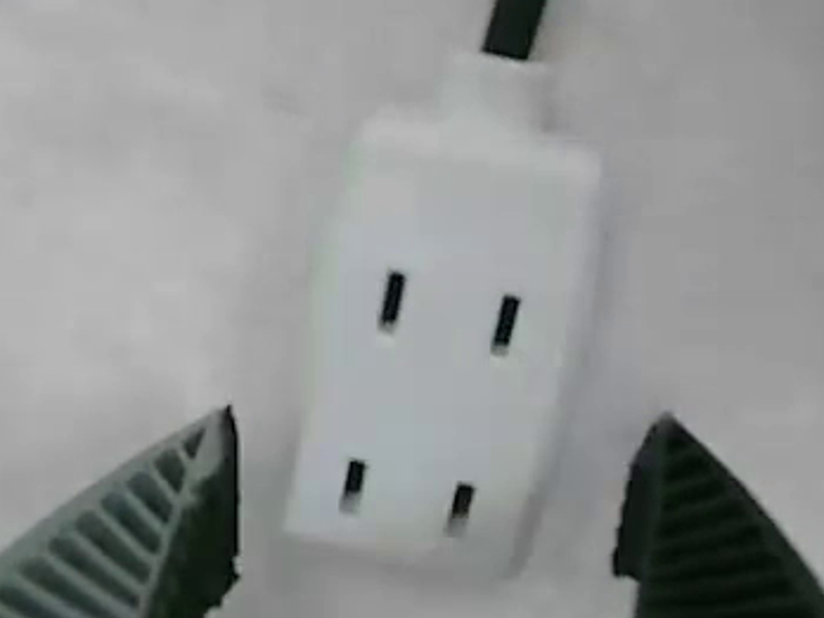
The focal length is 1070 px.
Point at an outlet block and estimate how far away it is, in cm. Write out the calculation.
Pixel: (467, 280)
Edge pixels: (392, 556), (504, 60)
Apparent span = √((504 - 392)² + (556 - 60)²) = 508 px
True span ≈ 5.7 cm
Distance = focal length × true span / apparent span = 1070 × 5.7 / 508 = 12.0 cm
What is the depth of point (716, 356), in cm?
13.3
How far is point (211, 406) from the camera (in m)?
0.143
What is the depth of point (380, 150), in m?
0.113
